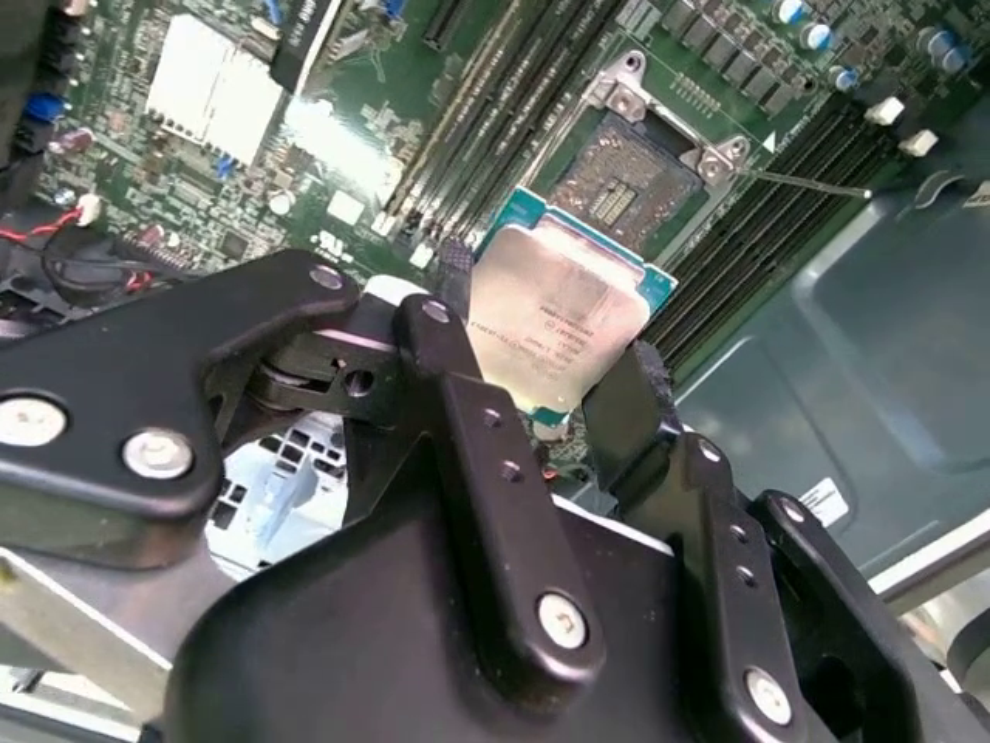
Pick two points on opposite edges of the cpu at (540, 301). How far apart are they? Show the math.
Actual size ≈ 4.4 cm
Opposite edges: (478, 251), (614, 362)
Apparent size = √((614 − 478)² + (362 − 251)²) = 176 px
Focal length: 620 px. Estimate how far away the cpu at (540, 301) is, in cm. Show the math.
Distance = focal length × actual size / apparent size = 620 × 4.4 / 176 = 15.5 cm
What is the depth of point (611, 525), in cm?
9.2
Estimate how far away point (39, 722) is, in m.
0.239
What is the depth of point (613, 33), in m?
0.228
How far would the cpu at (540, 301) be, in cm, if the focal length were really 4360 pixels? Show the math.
Distance = focal length × actual size / apparent size = 4360 × 4.4 / 176 = 109.0 cm
